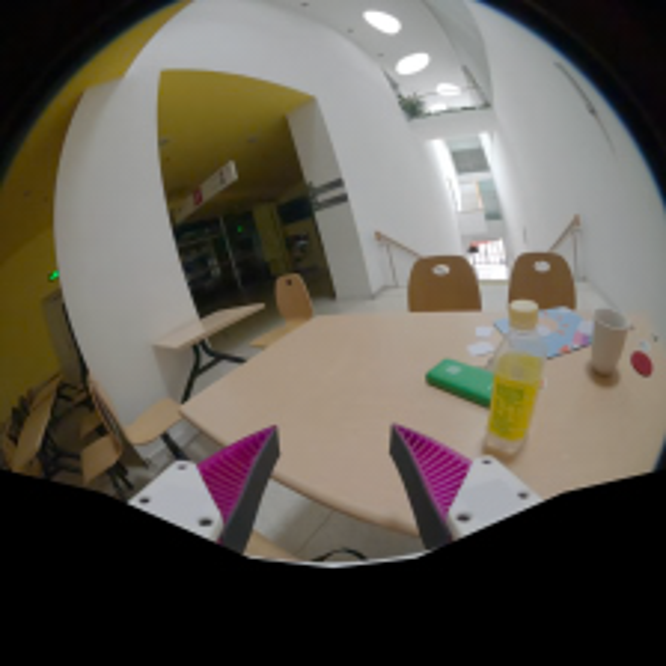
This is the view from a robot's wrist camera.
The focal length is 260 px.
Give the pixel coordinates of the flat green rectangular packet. (459, 379)
